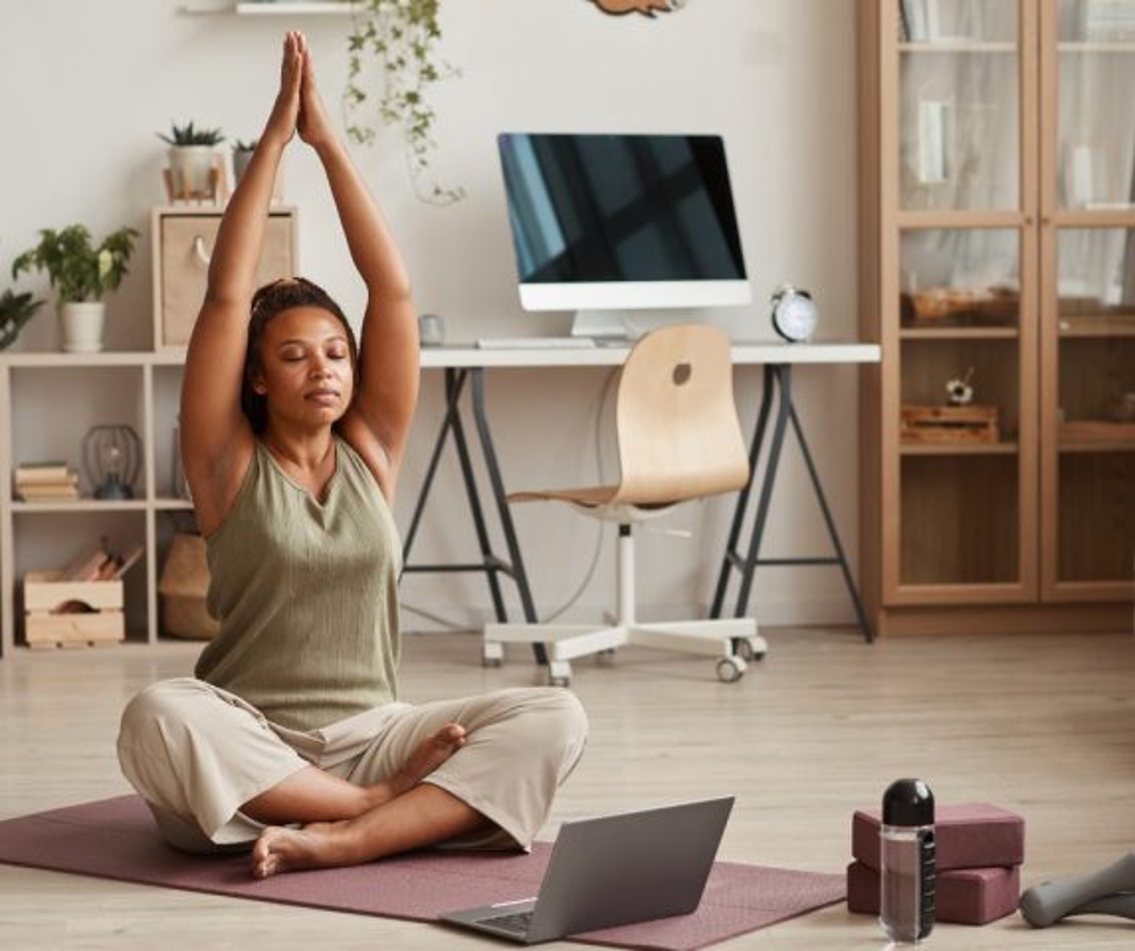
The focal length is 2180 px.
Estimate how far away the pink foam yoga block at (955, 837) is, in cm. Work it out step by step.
Opposite edges: (851, 843), (1024, 832)
True span: about 22.3 cm
Apparent span = sqrt((1024 - 851)^2 + (843 - 832)^2) = 173 px
Depth = focal length * true span / apparent span = 2180 * 22.3 / 173 = 281.0 cm
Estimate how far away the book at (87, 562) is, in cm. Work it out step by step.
Opposite edges: (64, 579), (106, 548)
True span: about 13.6 cm
Apparent span = sqrt((106 - 64)^2 + (579 - 548)^2) = 52 px
Depth = focal length * true span / apparent span = 2180 * 13.6 / 52 = 570.2 cm
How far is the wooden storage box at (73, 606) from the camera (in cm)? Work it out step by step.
Opposite edges: (22, 610), (123, 610)
True span: about 25.8 cm
Apparent span = 123 - 22 = 101 px
Depth = focal length * true span / apparent span = 2180 * 25.8 / 101 = 556.9 cm
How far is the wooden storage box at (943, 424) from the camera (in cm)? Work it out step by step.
Opposite edges: (900, 423), (998, 423)
True span: about 25.8 cm
Apparent span = 998 - 900 = 98 px
Depth = focal length * true span / apparent span = 2180 * 25.8 / 98 = 573.9 cm
